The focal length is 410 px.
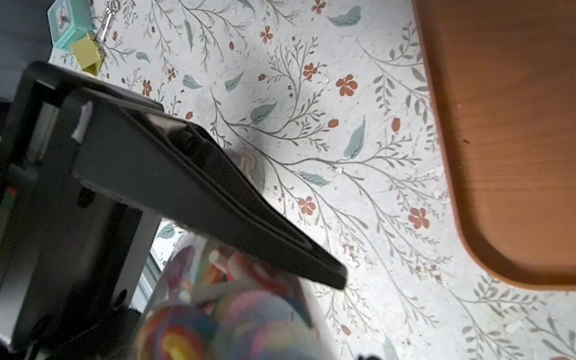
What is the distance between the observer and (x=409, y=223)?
30.3 cm

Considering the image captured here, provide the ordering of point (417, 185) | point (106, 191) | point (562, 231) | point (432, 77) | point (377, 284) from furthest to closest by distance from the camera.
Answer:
point (377, 284), point (417, 185), point (432, 77), point (562, 231), point (106, 191)

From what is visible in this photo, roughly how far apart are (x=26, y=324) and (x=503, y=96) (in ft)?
0.875

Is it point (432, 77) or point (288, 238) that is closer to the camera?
point (288, 238)

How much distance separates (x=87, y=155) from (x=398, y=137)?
24.0 centimetres

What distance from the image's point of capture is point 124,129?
4.03 inches

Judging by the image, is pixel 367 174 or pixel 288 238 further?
pixel 367 174

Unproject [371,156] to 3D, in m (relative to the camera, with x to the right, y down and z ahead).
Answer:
(0.059, -0.018, 0.317)

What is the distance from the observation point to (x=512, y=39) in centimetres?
25.9

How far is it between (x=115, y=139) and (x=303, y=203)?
0.258 metres

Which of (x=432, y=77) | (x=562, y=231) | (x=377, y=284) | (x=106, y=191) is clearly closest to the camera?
(x=106, y=191)

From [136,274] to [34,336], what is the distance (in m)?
0.043

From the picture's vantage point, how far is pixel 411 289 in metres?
0.305

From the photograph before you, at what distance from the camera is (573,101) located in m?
0.245

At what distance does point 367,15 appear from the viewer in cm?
31.3

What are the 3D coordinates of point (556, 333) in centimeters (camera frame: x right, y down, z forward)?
(14.7, 7.9, 26.0)

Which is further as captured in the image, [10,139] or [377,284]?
[377,284]

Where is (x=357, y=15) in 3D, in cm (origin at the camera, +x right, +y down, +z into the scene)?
(5.1, -11.9, 31.7)

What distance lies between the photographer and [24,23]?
0.593 m

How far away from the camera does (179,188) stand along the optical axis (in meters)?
0.104

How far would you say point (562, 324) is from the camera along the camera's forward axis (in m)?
0.258

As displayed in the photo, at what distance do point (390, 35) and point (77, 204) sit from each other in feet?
0.836

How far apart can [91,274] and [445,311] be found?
0.769 ft
